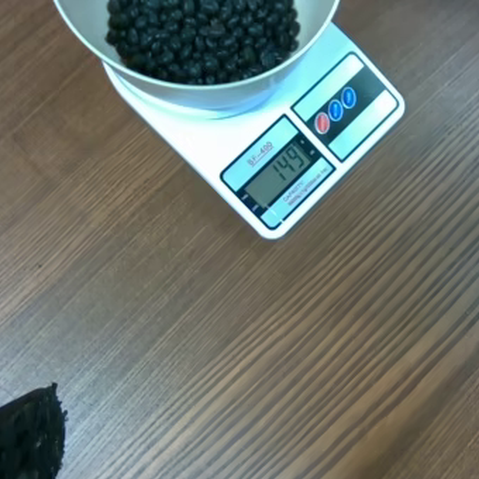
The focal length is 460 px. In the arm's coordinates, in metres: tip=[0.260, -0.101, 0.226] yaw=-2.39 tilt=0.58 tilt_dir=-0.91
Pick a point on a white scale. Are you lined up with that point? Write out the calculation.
White scale: at (274, 154)
Going straight down, the gripper lands at: (264, 340)
Error right in the picture: about 0.004 m
Error up in the picture: about 0.133 m
Picture right, in the arm's axes = (cos(yaw), sin(yaw)) = (cos(-2.39), sin(-2.39)) = (-0.731, -0.683)
Picture up, in the arm's axes = (-sin(yaw), cos(yaw)) = (0.683, -0.731)
Move = error right * picture right + error up * picture up = 0.004 * (-0.731, -0.683) + 0.133 * (0.683, -0.731) = (0.088, -0.100) m
Goal = tip + move = (0.260, -0.101) + (0.088, -0.100) = (0.348, -0.201) m
Length of the move = sqrt(0.088^2 + (-0.100)^2) = 0.133 m
Lined up (within 0.02 m)? 0.133 >= 0.02, so no
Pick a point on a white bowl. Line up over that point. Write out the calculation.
White bowl: at (214, 93)
Going straight down, the gripper lands at: (264, 340)
Error right in the picture: about -0.032 m
Error up in the picture: about 0.142 m
Picture right, in the arm's axes = (cos(yaw), sin(yaw)) = (cos(-2.39), sin(-2.39)) = (-0.731, -0.683)
Picture up, in the arm's axes = (-sin(yaw), cos(yaw)) = (0.683, -0.731)
Move = error right * picture right + error up * picture up = -0.032 * (-0.731, -0.683) + 0.142 * (0.683, -0.731) = (0.120, -0.082) m
Goal = tip + move = (0.260, -0.101) + (0.120, -0.082) = (0.380, -0.183) m
Length of the move = sqrt(0.120^2 + (-0.082)^2) = 0.145 m
Lined up to begin with (within 0.02 m)? 0.145 >= 0.02, so no
